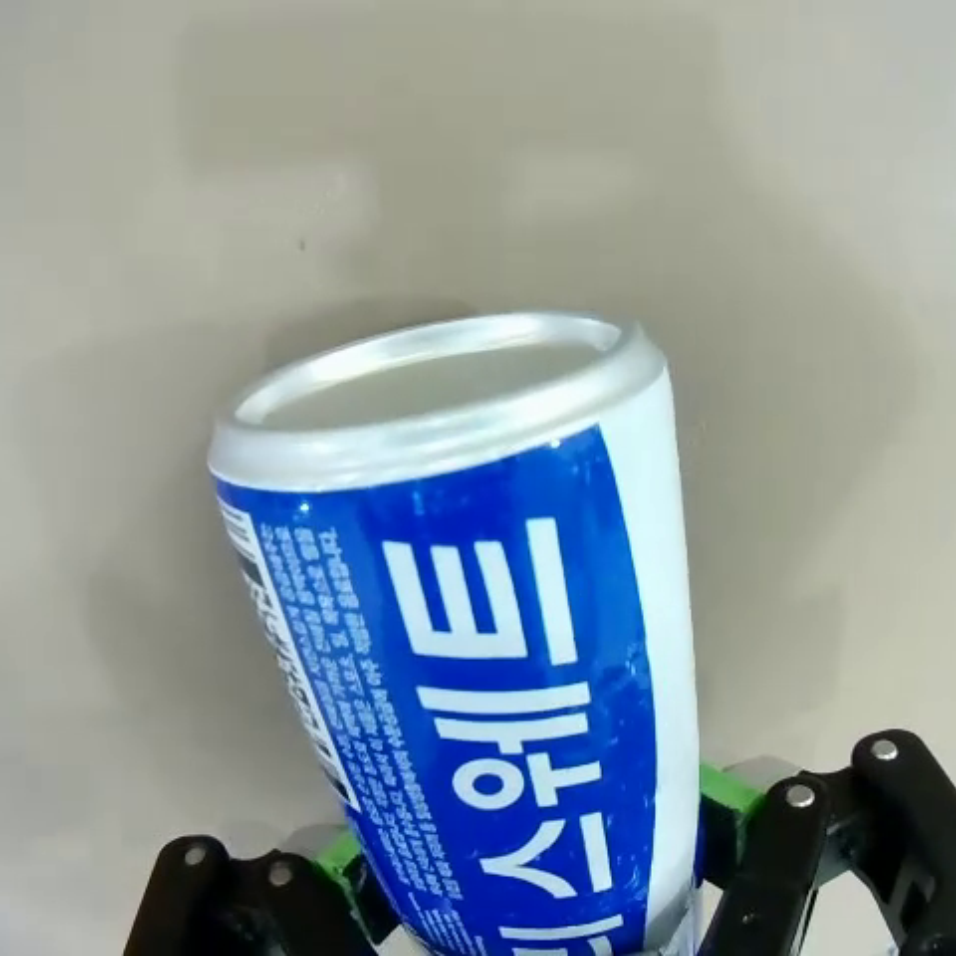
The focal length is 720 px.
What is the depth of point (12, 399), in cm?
8.7
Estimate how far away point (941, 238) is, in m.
0.106
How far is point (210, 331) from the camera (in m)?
0.090
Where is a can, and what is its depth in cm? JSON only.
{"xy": [449, 496], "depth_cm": 6.5}
